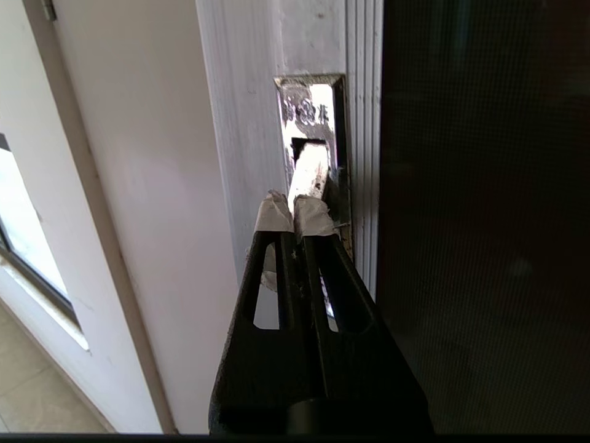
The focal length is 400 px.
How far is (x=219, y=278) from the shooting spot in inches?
21.92

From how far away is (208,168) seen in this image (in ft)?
1.538

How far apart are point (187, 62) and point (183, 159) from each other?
122 mm

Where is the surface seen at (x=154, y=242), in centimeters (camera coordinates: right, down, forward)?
(-23.4, 3.5, 63.1)

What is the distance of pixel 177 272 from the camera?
0.624 meters

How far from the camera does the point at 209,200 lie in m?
0.493

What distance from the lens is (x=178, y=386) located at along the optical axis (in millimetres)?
849

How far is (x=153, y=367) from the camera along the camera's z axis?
0.890 meters

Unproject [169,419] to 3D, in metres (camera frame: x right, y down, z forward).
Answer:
(-0.333, 0.525, 1.005)

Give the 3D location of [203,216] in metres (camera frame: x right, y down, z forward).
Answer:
(-0.123, -0.007, 0.513)

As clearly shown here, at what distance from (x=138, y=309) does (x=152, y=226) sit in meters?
0.289

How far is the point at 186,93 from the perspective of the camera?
43.8 centimetres

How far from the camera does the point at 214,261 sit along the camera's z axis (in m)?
0.543

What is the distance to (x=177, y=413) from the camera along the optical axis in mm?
948

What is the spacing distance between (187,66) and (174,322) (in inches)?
18.73
